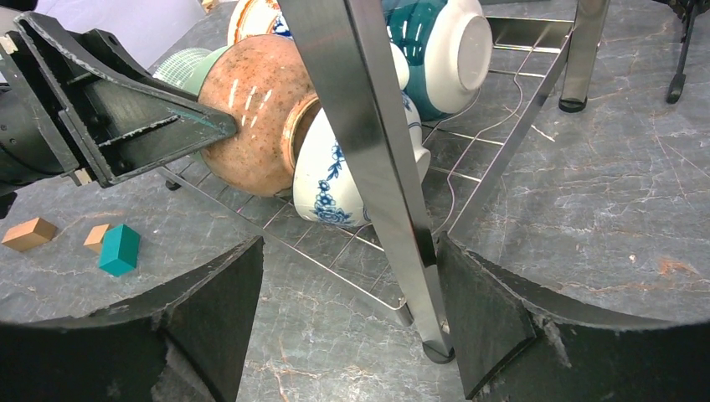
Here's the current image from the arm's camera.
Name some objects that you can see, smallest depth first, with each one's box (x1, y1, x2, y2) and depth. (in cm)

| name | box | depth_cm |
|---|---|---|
| metal dish rack | [159, 0, 608, 361] | 13.8 |
| white blue floral bowl | [293, 93, 430, 227] | 21.9 |
| brown speckled bowl | [198, 35, 320, 197] | 23.8 |
| teal white bowl | [382, 0, 492, 121] | 25.4 |
| teal block | [99, 224, 140, 276] | 37.8 |
| wooden block | [84, 224, 112, 255] | 40.6 |
| wooden block | [2, 218, 57, 252] | 46.4 |

